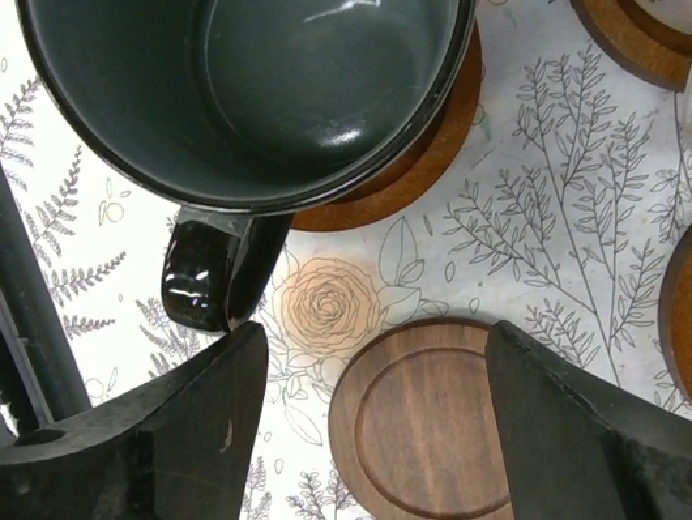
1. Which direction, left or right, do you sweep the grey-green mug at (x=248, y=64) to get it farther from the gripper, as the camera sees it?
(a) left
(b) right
a
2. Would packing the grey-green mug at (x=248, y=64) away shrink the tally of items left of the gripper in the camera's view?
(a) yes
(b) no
a
